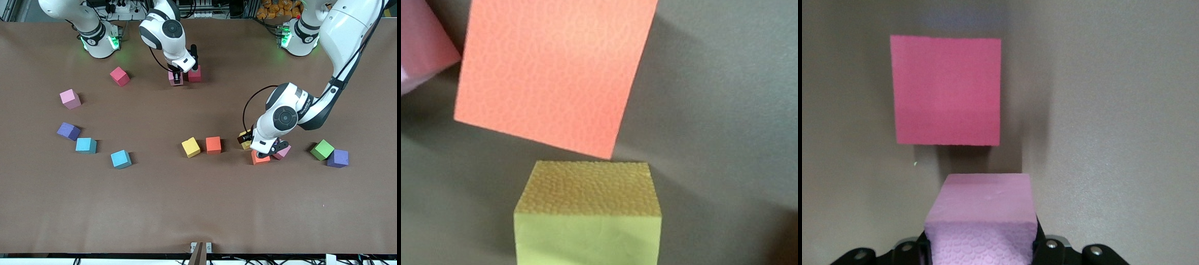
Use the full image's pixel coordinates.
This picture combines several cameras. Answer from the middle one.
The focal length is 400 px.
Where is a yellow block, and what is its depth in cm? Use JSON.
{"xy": [588, 264], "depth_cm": 16.7}
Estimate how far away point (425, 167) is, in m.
0.218
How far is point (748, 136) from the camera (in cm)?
20.9
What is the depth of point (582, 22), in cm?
13.3
